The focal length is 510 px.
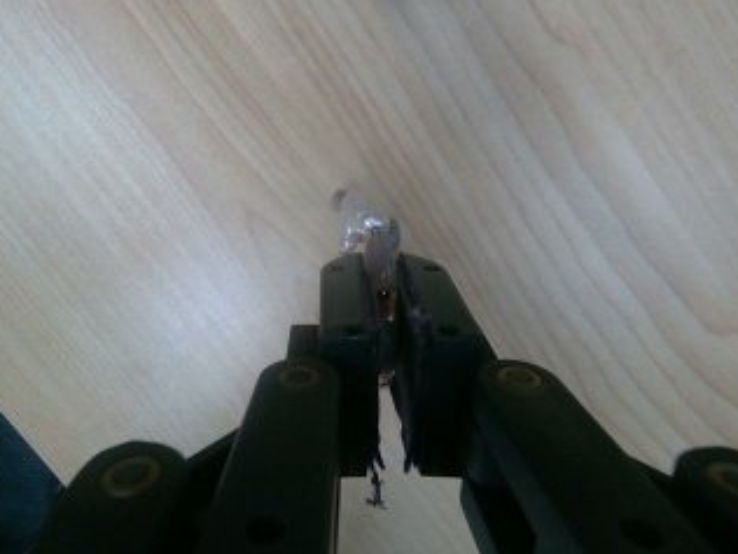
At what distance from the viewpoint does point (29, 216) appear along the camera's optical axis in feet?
0.587

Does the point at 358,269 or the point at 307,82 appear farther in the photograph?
the point at 307,82

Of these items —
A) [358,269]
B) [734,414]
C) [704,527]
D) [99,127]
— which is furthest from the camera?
[734,414]

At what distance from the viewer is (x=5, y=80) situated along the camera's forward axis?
17.2 centimetres

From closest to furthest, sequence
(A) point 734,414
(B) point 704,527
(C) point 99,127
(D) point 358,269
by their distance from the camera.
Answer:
(B) point 704,527
(D) point 358,269
(C) point 99,127
(A) point 734,414

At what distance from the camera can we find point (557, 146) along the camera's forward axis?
7.63 inches

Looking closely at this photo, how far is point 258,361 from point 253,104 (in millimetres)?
96

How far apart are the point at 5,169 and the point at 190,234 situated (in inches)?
2.82

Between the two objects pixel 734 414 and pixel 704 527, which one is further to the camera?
pixel 734 414

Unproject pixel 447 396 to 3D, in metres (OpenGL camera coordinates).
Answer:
(0.012, -0.019, -0.081)

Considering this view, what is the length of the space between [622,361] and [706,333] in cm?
3.5

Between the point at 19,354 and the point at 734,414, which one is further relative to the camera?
the point at 734,414

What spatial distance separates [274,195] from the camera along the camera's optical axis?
0.612 feet

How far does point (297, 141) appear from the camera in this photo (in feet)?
0.606

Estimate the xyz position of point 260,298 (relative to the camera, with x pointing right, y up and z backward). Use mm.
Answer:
(-42, -8, -191)

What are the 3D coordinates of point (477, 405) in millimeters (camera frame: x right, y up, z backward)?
(15, -18, -74)

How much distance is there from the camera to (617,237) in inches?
7.92

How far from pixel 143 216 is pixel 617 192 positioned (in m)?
0.178

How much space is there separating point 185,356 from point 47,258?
63 mm

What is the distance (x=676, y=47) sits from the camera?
193 mm

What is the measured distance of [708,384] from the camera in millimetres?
214

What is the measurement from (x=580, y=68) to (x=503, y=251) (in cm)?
7.1

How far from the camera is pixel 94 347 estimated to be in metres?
0.188
